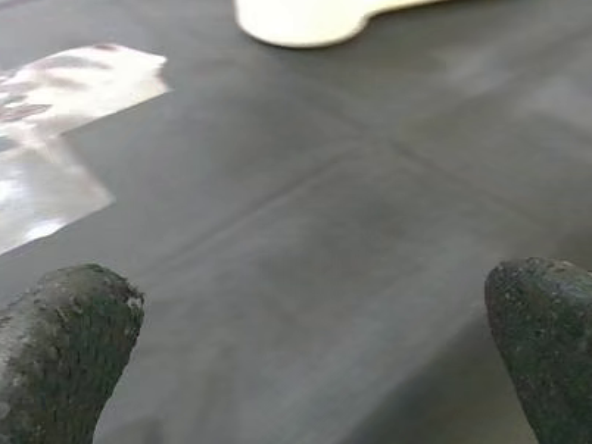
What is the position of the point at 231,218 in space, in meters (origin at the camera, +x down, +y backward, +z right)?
(-0.001, -0.191, -0.021)

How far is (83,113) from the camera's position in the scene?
0.233 meters

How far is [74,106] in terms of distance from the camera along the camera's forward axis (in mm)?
236

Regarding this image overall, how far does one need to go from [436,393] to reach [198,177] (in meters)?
0.106

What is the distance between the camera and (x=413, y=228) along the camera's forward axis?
0.189 metres

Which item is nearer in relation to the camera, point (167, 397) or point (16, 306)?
point (16, 306)

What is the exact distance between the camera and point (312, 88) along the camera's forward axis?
9.64 inches

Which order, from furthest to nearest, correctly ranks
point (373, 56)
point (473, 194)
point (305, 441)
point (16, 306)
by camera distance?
point (373, 56) → point (473, 194) → point (305, 441) → point (16, 306)

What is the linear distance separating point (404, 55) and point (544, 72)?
59mm

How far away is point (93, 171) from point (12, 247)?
0.135ft

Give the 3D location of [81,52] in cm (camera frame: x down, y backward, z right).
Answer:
(-7.8, -26.7, -9.8)

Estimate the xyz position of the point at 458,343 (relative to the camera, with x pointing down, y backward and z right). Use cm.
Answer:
(3.3, -16.0, 4.3)

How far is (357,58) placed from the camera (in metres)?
0.263

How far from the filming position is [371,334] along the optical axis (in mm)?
160

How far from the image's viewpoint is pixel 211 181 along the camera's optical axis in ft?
0.668

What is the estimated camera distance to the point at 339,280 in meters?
0.174

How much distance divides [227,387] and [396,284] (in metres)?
0.058

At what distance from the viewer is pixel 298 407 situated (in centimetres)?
14.4

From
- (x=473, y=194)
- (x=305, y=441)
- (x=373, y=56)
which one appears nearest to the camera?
(x=305, y=441)

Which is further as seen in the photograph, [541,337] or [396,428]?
[396,428]

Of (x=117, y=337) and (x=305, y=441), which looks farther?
(x=305, y=441)

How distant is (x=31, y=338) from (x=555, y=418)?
70mm

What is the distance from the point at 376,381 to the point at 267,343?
0.030 metres
